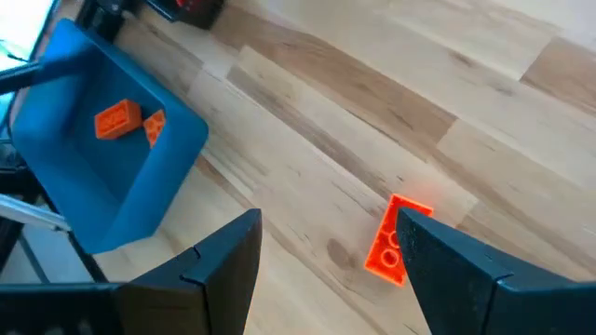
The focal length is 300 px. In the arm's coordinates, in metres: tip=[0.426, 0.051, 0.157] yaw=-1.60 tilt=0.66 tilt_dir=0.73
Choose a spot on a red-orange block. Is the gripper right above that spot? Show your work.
Red-orange block: at (118, 120)
Where the gripper would land: (408, 207)
Offset right in the picture ≈ -0.339 m
Offset up in the picture ≈ 0.106 m
Picture right, in the arm's axes = (cos(yaw), sin(yaw)) = (cos(-1.60), sin(-1.60)) = (-0.029, -1.000)
Picture up, in the arm's axes = (-sin(yaw), cos(yaw)) = (1.000, -0.029)
Move = offset right × picture right + offset up × picture up = -0.339 × (-0.029, -1.000) + 0.106 × (1.000, -0.029) = (0.116, 0.336) m
Goal = tip + move = (0.426, 0.051) + (0.116, 0.336) = (0.542, 0.387) m
Distance to move = √(0.116² + 0.336²) = 0.355 m
Lined up (within 0.02 m)? 0.355 ≥ 0.02, so no
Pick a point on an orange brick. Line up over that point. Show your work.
Orange brick: at (154, 124)
Where the gripper would land: (408, 207)
Offset right in the picture ≈ -0.277 m
Offset up in the picture ≈ 0.095 m
Picture right, in the arm's axes = (cos(yaw), sin(yaw)) = (cos(-1.60), sin(-1.60)) = (-0.029, -1.000)
Picture up, in the arm's axes = (-sin(yaw), cos(yaw)) = (1.000, -0.029)
Move = offset right × picture right + offset up × picture up = -0.277 × (-0.029, -1.000) + 0.095 × (1.000, -0.029) = (0.103, 0.274) m
Goal = tip + move = (0.426, 0.051) + (0.103, 0.274) = (0.529, 0.325) m
Distance to move = √(0.103² + 0.274²) = 0.293 m
Lined up before the move (within 0.02 m)? 0.293 ≥ 0.02, so no
